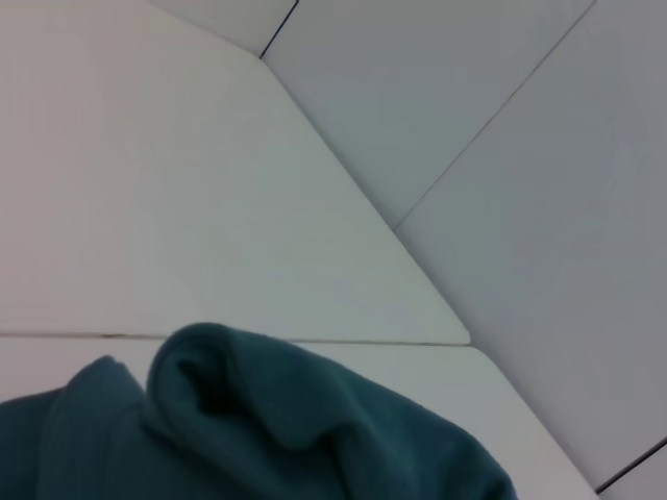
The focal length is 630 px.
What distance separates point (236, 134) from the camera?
73.3 centimeters
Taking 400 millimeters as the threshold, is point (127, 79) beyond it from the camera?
Yes
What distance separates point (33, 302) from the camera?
35.8 centimeters
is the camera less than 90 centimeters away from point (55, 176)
Yes
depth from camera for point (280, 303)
52.3 centimeters
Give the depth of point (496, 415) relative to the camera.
62.8 centimeters
